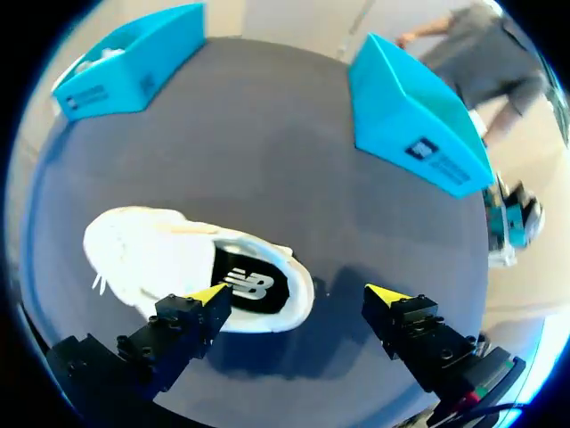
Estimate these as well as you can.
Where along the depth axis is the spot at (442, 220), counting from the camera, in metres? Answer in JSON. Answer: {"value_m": 0.341}
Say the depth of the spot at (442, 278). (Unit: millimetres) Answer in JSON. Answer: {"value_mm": 308}
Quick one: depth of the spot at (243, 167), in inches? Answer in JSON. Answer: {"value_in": 9.7}
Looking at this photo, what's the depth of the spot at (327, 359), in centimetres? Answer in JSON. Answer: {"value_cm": 21.7}
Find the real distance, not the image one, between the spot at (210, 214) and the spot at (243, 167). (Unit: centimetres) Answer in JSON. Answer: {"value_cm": 7.9}
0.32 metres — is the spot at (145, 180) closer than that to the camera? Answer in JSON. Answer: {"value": true}
